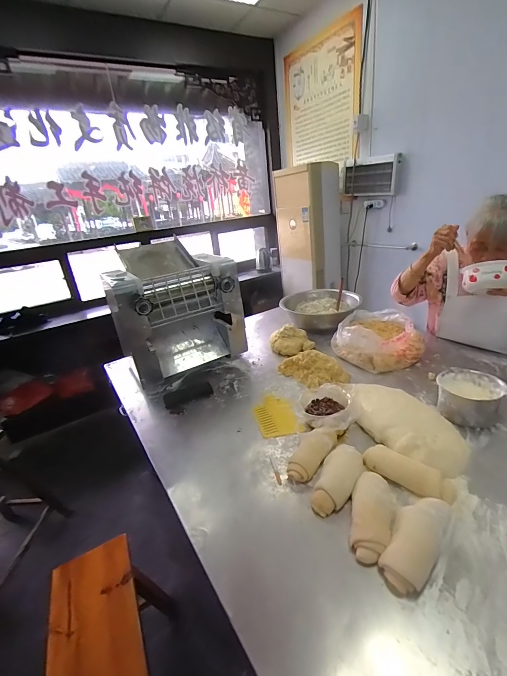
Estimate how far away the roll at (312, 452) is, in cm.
77.8
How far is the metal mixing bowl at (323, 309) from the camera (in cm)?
158.9
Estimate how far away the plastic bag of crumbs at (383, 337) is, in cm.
126.4
